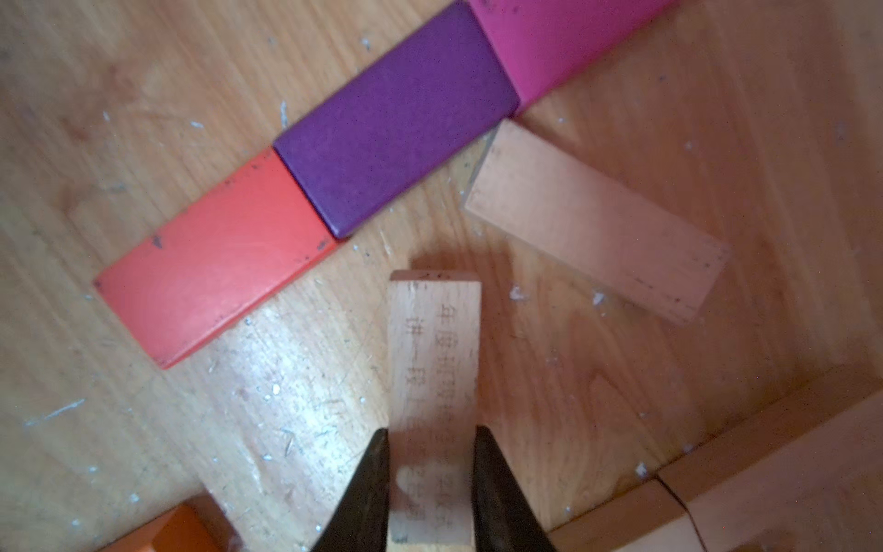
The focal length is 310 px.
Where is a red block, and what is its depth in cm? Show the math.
Pixel: (215, 258)
Endpoints: (127, 328), (304, 196)
Apparent span = sqrt((304 - 127)^2 + (328 - 196)^2) = 221 px
Actual span ≈ 6.1 cm
Depth = focal length * actual span / apparent span = 310 * 6.1 / 221 = 8.6 cm
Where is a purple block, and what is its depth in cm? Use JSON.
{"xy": [397, 120], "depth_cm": 8.0}
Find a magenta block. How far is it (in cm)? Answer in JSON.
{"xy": [564, 38], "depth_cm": 7.9}
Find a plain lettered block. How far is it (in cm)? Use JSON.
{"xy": [435, 344], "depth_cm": 8.1}
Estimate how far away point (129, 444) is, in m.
0.11
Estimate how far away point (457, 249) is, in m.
0.10
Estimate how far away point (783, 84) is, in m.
0.10
